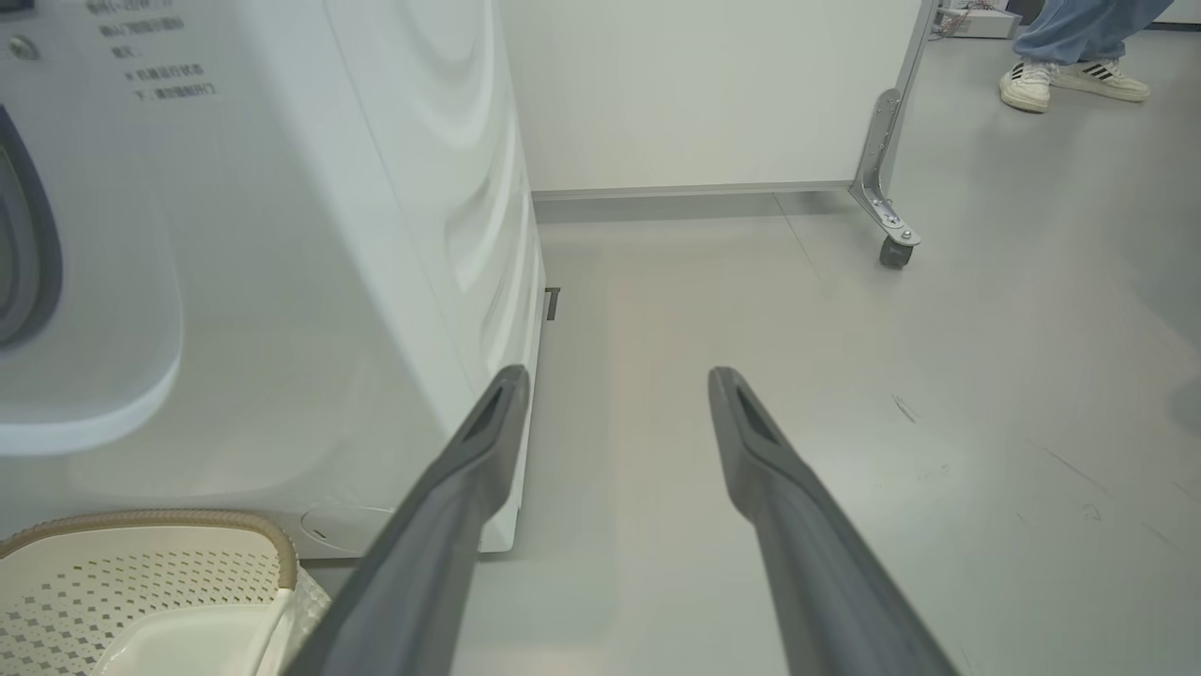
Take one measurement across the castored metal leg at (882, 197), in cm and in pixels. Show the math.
True size ≈ 24.4 cm
Edge pixels: (871, 117), (892, 266)
Size in pixels = sqrt((892 - 871)^2 + (266 - 117)^2) = 150 px
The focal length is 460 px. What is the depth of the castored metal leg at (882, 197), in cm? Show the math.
Distance = focal length * true size / size in pixels = 460 * 24.4 / 150 = 74.8 cm
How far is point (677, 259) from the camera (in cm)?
77.3
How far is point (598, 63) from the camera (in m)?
0.669
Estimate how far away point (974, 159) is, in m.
0.988
